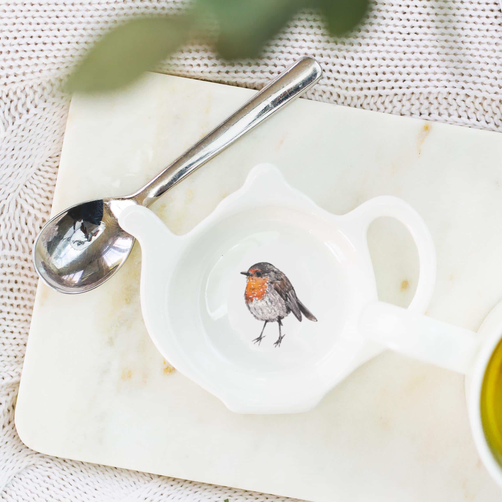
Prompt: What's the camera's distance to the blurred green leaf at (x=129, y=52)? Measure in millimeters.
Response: Close to 256 millimeters.

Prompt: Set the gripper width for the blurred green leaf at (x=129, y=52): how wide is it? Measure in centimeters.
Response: Looks like 2.0 centimeters.

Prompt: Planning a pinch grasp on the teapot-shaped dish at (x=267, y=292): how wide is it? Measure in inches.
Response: Looks like 4.3 inches.

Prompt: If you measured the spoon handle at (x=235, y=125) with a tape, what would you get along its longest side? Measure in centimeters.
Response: 8.3 centimeters.

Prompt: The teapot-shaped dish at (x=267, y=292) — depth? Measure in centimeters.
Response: Close to 25.1 centimeters.

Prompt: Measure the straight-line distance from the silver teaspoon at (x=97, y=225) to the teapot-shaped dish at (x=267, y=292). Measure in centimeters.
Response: I get 6.8 centimeters.

